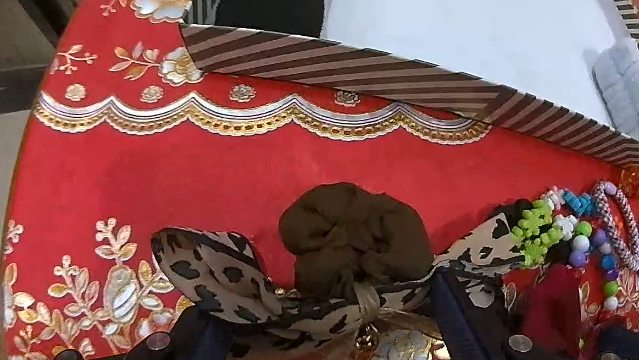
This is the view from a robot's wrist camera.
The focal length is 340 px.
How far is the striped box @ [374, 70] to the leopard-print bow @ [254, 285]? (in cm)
10.0 cm

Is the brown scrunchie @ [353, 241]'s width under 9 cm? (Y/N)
Y

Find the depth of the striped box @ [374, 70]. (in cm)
13.9 cm

